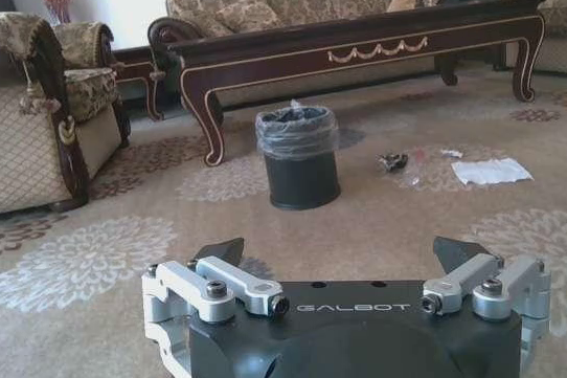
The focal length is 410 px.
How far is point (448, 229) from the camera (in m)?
0.997
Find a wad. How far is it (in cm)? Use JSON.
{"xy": [393, 162], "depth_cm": 138.0}
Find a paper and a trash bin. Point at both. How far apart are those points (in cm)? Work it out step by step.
Paper: at (491, 171), depth ≈ 128.8 cm
Trash bin: at (297, 155), depth ≈ 116.4 cm
Difference across the image ≈ 60.1 cm
Depth difference = 128.8 − 116.4 = 12.4 cm
Straight-line distance = √(difference across the image² + depth difference²) = √(60.1² + 12.4²) = 61.4 cm
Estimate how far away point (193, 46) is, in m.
1.524
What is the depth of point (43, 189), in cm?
137.3
